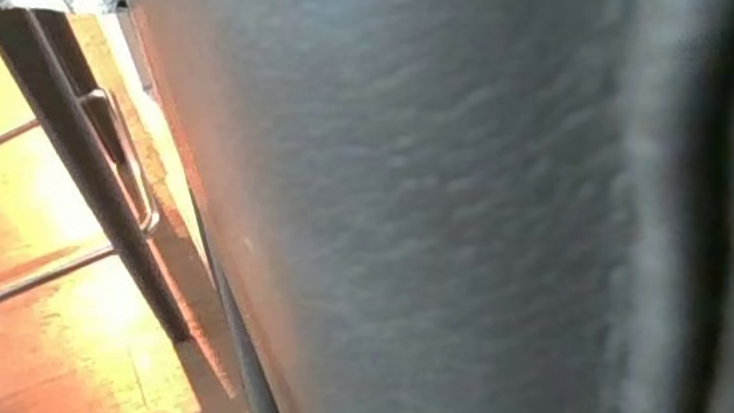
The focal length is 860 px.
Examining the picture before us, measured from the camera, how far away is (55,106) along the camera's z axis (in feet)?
2.50

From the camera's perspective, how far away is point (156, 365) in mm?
1029

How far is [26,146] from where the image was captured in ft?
4.54

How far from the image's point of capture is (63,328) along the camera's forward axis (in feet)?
3.57
